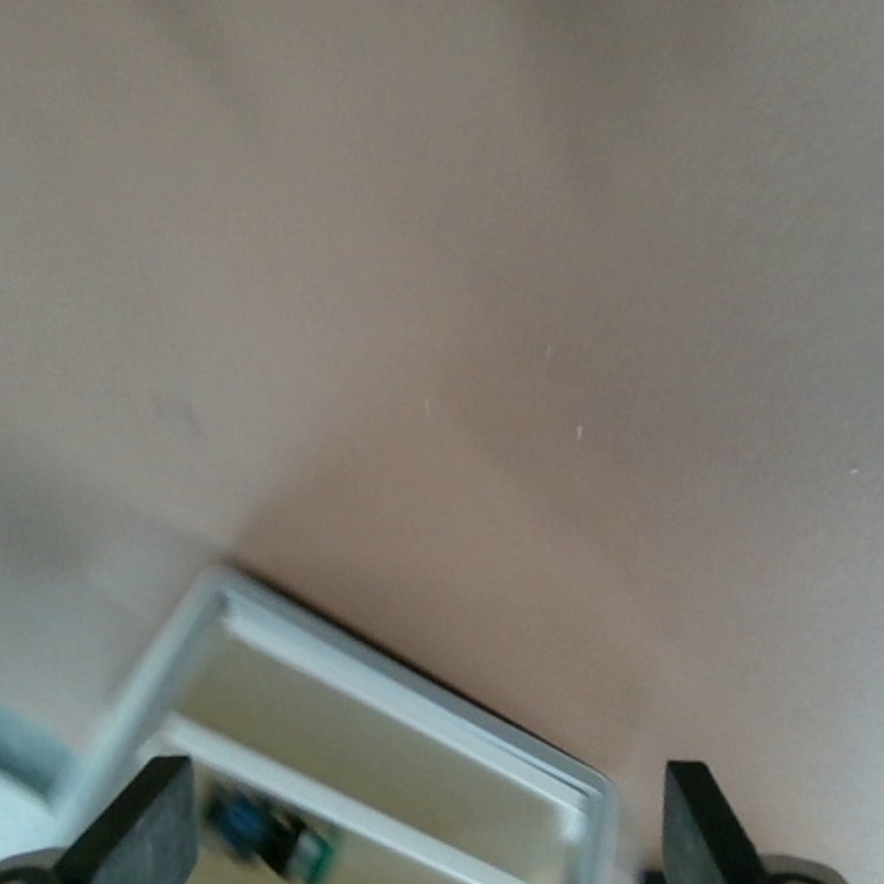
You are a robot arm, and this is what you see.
Is the gripper to the left of the button near (x=264, y=835) in the image? Reply YES or NO.
Answer:
NO.
up/down in my cam frame to face the button near (x=264, y=835)
Reply in plain English.
Answer:
Nudge it down.
What is the forward (approach-axis) distance from the jaw tips to the button near (x=264, y=835) in cm? Reply in plain English.
Answer:
Roughly 25.1 cm ahead of the tips.
